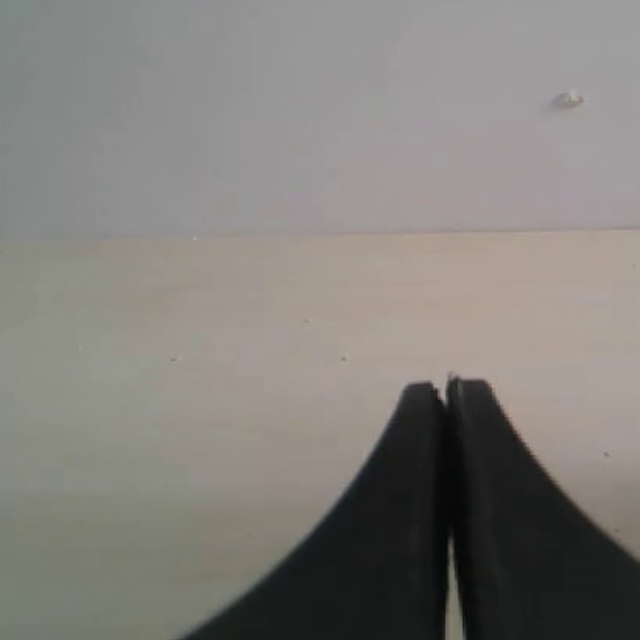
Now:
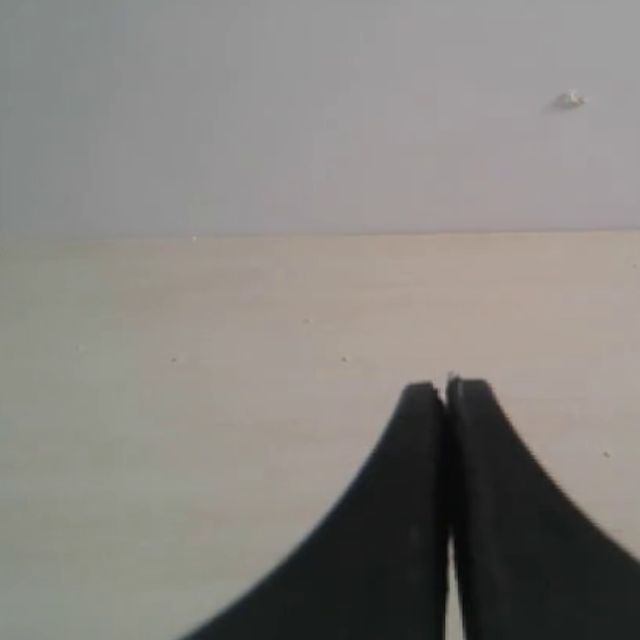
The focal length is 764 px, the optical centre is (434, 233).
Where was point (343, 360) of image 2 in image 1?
[342, 360]
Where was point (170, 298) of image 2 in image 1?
[169, 298]
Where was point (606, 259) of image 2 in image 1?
[606, 259]
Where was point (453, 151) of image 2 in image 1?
[453, 151]
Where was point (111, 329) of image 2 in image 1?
[110, 329]
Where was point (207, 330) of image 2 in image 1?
[206, 330]
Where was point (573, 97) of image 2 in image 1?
[573, 96]
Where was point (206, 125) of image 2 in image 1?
[205, 125]
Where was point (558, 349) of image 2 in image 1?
[557, 349]
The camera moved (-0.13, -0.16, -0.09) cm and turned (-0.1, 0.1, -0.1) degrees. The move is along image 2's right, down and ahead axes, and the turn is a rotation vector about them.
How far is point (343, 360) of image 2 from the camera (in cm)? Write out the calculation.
In image 1: (342, 360)
Lens distortion: small
Corrected for the turn = (342, 360) rotated by (0.1, -0.1, 0.1) degrees = (340, 358)
Parallax in x = 340 - 343 = -3 px, too small to triangulate
Estimated depth ≈ 52.9 cm
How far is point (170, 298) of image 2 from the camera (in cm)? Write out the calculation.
In image 1: (169, 298)
Lens distortion: small
Corrected for the turn = (169, 298) rotated by (0.1, -0.1, 0.1) degrees = (167, 296)
Parallax in x = 167 - 170 = -3 px, too small to triangulate
Estimated depth ≈ 61.3 cm
